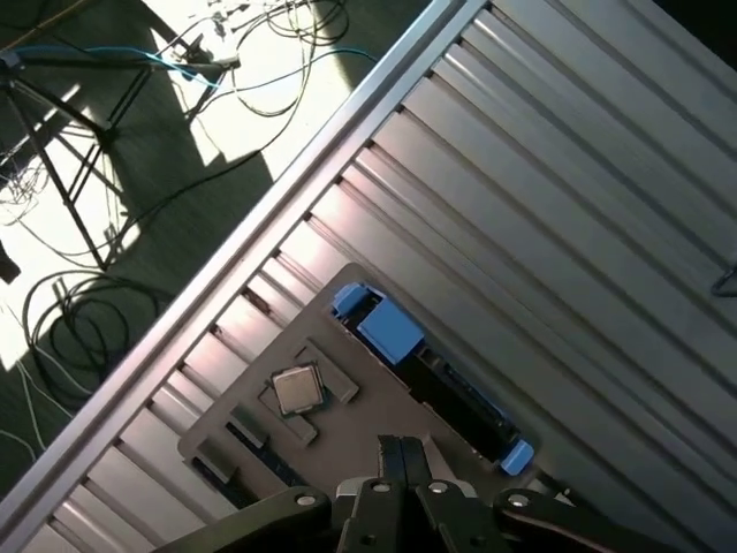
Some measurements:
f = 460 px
range to the grey holder plate at pixel (351, 365) (cm):
36.5
camera depth of the spot at (89, 272) (cm):
119.3
depth order the disk at pixel (448, 389) vs the square processor chip at pixel (298, 389) - farther:
square processor chip
